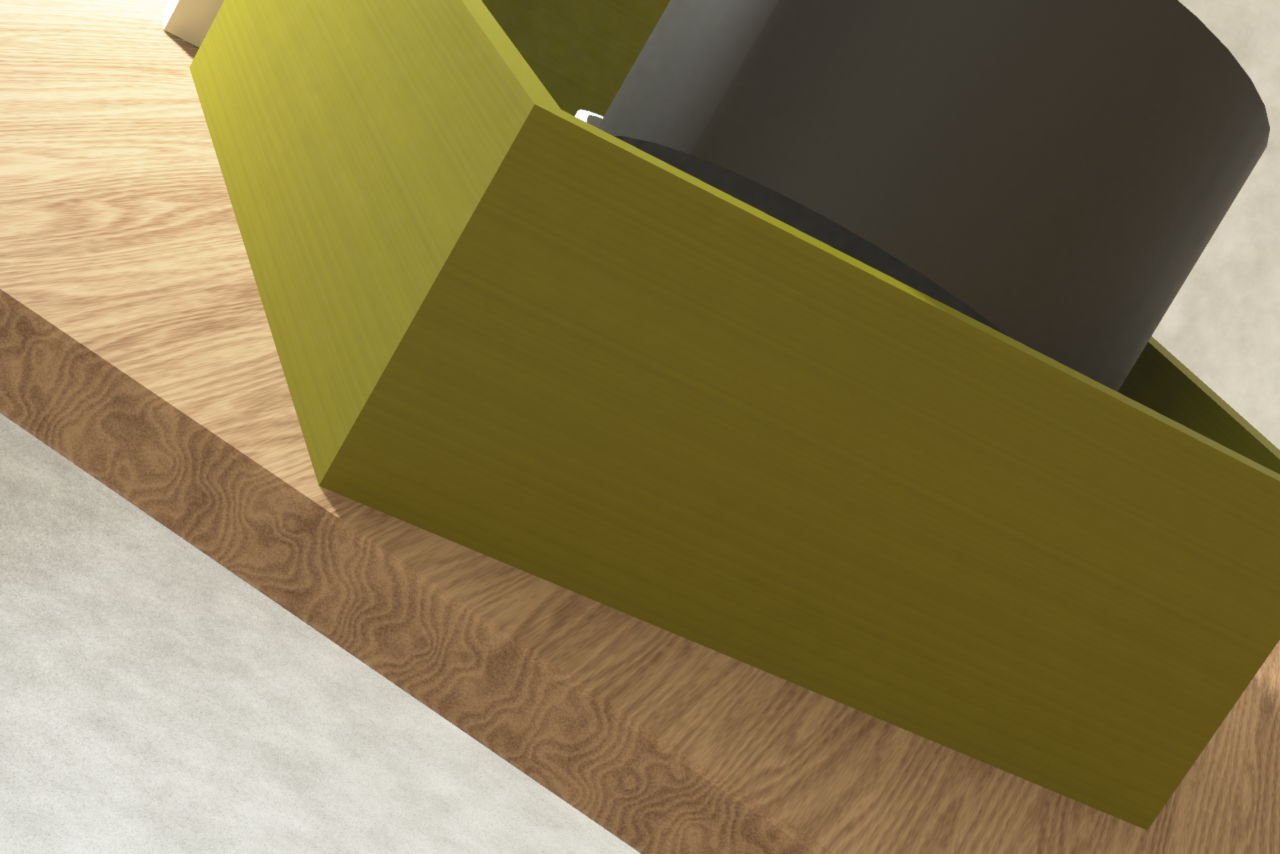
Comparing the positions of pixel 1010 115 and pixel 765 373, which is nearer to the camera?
pixel 765 373

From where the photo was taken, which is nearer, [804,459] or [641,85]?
[804,459]

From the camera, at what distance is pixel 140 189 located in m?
0.840

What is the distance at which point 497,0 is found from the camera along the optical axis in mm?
1042

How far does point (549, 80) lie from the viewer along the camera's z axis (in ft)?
3.484

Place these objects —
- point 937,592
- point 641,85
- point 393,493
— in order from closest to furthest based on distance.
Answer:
point 393,493, point 937,592, point 641,85

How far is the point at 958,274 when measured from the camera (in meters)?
0.751

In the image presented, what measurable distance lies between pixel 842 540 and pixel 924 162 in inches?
4.58

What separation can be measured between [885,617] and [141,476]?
0.222m

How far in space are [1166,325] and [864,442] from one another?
10.006 ft

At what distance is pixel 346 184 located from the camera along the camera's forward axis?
77.1 cm

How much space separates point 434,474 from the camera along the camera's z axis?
0.688 meters

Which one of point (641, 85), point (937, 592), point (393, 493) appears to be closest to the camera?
point (393, 493)

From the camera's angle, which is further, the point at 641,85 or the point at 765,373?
the point at 641,85

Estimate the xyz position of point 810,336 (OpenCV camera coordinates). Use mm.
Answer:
(47, -25, 699)

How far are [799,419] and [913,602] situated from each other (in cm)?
7.4

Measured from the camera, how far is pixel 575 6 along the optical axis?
1.051 meters

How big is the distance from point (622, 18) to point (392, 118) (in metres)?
0.320

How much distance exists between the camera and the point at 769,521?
2.365 ft

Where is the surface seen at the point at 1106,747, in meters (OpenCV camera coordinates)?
(0.146, 0.100, 0.785)

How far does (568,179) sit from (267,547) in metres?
0.127

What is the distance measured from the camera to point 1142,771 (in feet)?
2.602

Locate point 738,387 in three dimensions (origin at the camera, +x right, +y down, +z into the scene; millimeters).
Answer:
(27, -11, 701)
